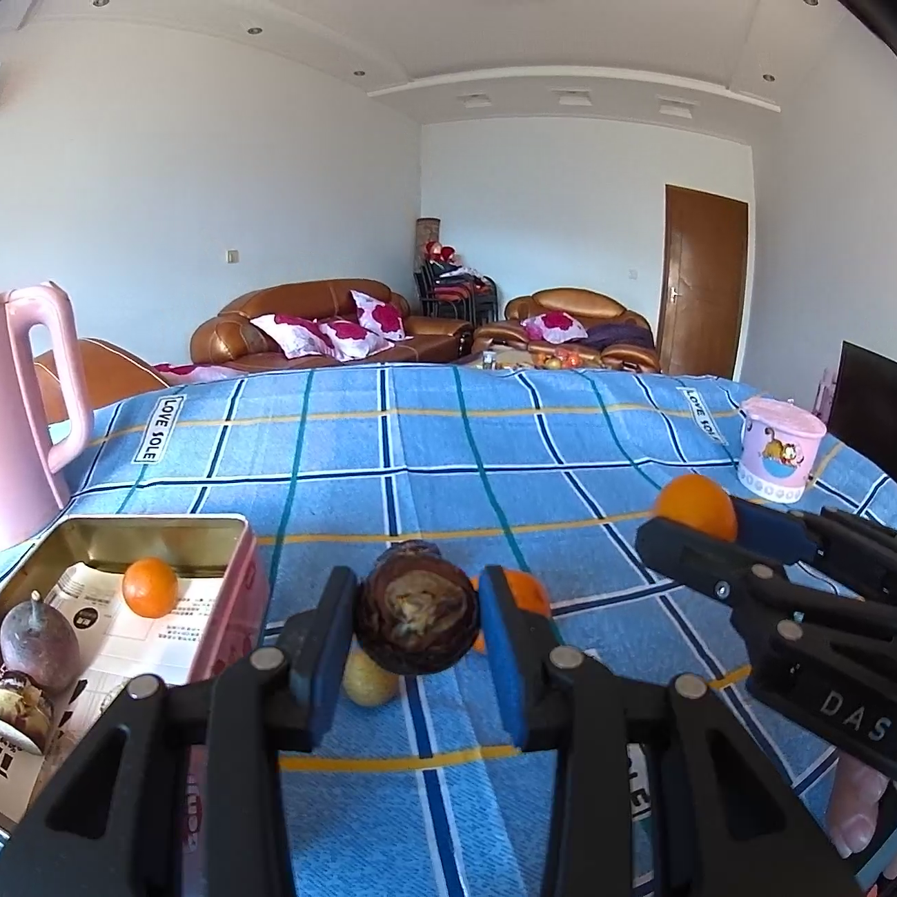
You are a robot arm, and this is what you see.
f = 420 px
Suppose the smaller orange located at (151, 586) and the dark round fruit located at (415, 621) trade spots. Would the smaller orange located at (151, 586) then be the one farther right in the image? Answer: Yes.
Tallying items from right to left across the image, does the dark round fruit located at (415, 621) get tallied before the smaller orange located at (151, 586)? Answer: Yes.
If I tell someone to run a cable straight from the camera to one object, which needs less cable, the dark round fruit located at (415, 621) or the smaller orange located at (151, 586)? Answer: The dark round fruit.
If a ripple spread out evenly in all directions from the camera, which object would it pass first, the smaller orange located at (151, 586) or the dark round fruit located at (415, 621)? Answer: The dark round fruit.
